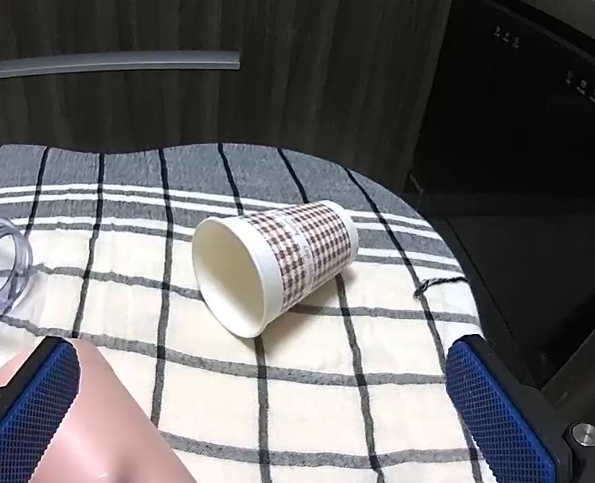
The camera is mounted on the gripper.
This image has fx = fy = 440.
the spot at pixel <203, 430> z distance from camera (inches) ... 9
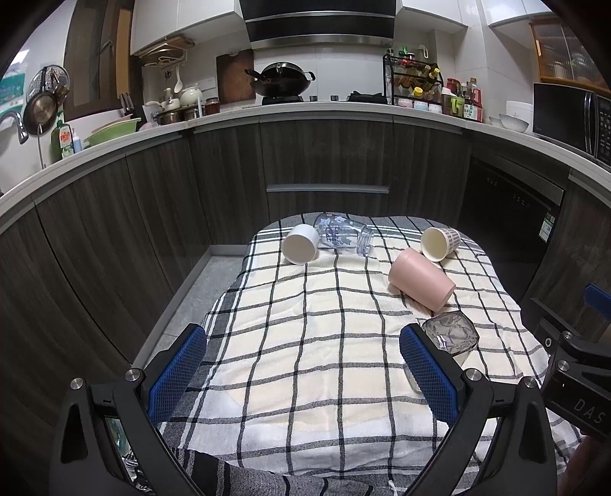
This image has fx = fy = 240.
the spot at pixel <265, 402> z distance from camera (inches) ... 9
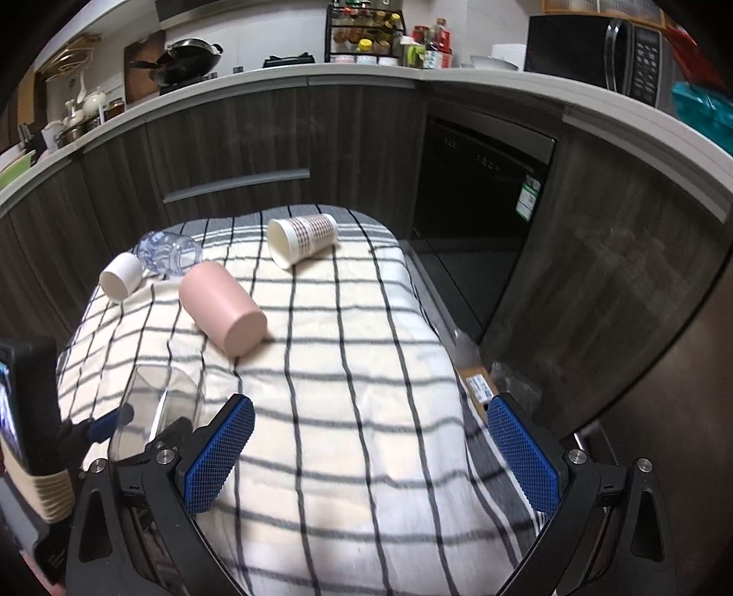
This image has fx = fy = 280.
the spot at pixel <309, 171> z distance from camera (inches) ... 35
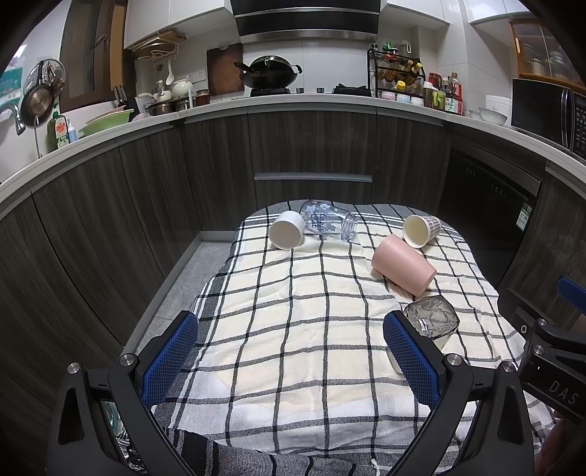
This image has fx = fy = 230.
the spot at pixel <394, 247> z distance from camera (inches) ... 14
